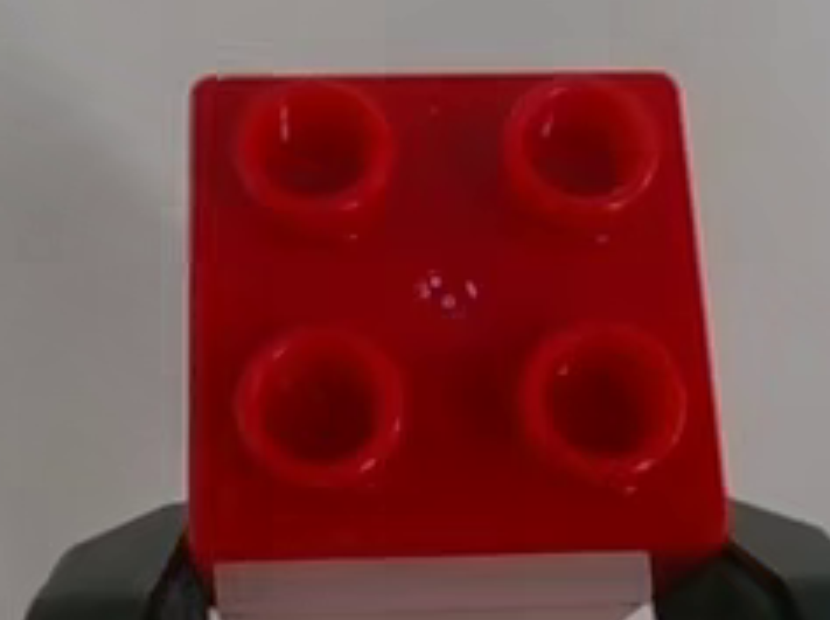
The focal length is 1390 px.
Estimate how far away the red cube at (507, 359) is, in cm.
8.5
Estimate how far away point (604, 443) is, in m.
0.084
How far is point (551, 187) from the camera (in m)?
0.086
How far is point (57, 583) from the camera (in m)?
0.081
